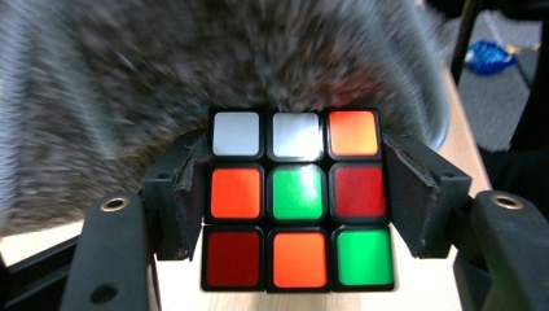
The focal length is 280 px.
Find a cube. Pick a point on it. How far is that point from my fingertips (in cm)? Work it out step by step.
Where the fingertips would meet: at (300, 171), depth ≈ 11.2 cm
Cube: at (298, 197), depth ≈ 9.4 cm
Ahead = object depth - fingertip depth = 9.4 - 11.2 = -1.8 cm
Right of the fingertips ≈ -0.2 cm
Down from the fingertips ≈ 0.8 cm
Distance = sqrt(ahead^2 + right^2 + down^2) = sqrt((-1.8)^2 + (-0.2)^2 + 0.8^2) = 2.0 cm
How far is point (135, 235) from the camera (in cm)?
6.0
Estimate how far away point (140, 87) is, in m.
0.102
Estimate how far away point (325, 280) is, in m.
0.087
